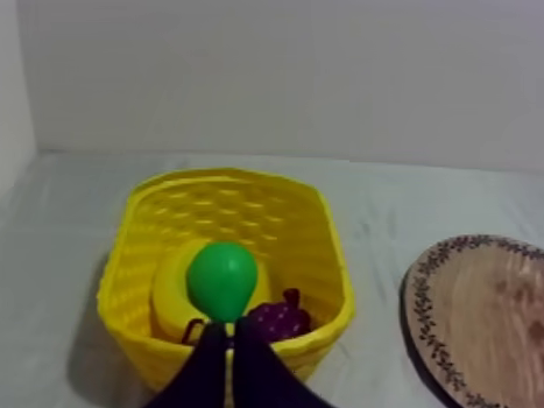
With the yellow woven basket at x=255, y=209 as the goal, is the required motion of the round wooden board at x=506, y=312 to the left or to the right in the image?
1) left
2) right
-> 1
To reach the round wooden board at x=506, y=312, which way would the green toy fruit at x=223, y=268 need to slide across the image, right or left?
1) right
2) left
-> 1
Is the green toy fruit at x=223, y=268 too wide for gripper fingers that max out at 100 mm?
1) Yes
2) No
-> 2
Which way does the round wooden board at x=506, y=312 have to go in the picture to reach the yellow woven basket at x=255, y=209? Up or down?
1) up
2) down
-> 1
